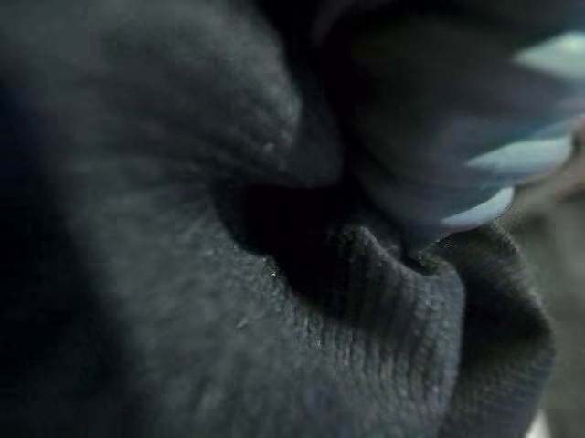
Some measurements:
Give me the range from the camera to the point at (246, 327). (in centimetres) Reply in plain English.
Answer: The distance from the camera to the point at (246, 327) is 5.8 cm.
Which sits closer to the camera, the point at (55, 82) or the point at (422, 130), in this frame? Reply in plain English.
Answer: Of the two, the point at (55, 82) and the point at (422, 130), the one nearest the camera is the point at (55, 82).
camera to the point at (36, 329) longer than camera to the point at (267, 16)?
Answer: Nope.
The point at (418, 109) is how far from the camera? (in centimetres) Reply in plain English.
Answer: Judging by eye, the point at (418, 109) is 6.2 cm from the camera.
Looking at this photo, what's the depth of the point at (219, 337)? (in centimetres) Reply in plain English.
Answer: The depth of the point at (219, 337) is 5.4 cm.
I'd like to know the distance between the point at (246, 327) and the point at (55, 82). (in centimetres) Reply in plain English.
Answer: In the real scene, the point at (246, 327) and the point at (55, 82) are separated by 4.8 cm, point to point.
